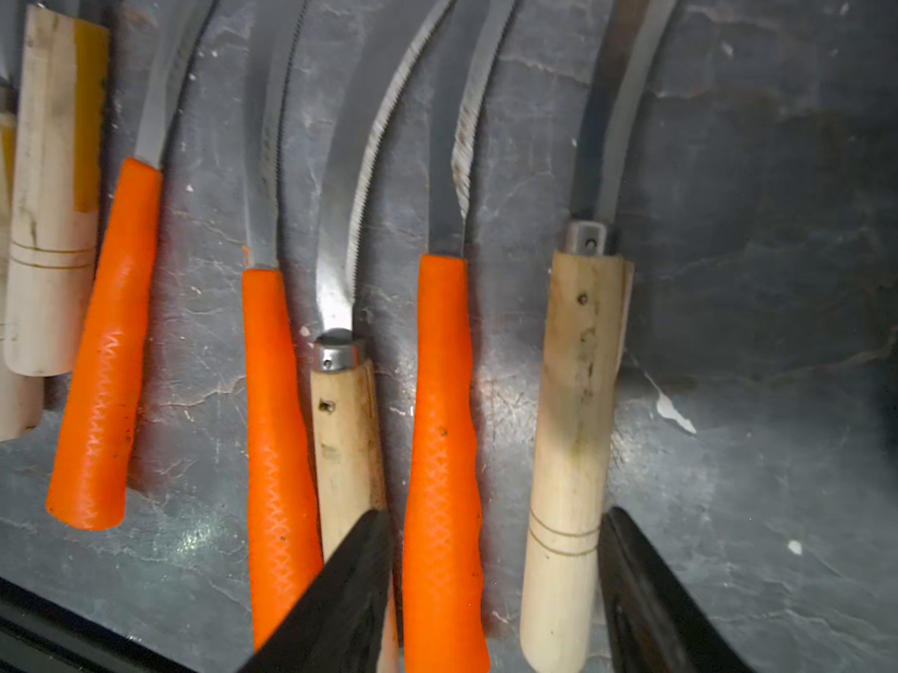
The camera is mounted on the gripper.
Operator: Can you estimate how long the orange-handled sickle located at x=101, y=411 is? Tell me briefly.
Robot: Maybe 142 millimetres.
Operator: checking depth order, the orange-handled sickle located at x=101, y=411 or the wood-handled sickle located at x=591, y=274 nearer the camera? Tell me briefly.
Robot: The wood-handled sickle is nearer.
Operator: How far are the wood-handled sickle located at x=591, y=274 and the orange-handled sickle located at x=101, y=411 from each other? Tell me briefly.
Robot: Approximately 197 millimetres.
